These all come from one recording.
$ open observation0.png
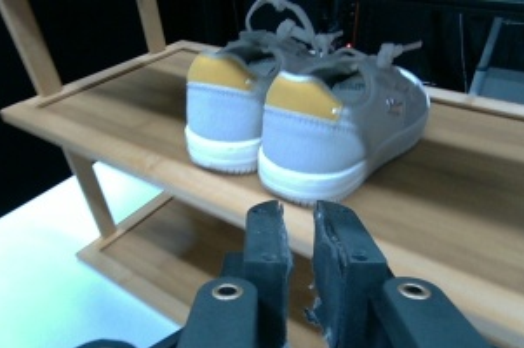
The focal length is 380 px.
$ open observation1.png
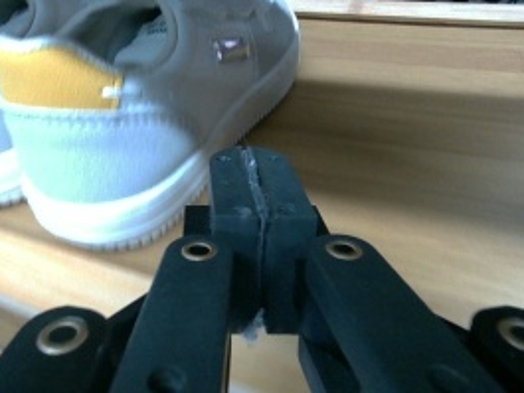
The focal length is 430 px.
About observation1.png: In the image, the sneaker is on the left.
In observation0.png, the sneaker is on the right.
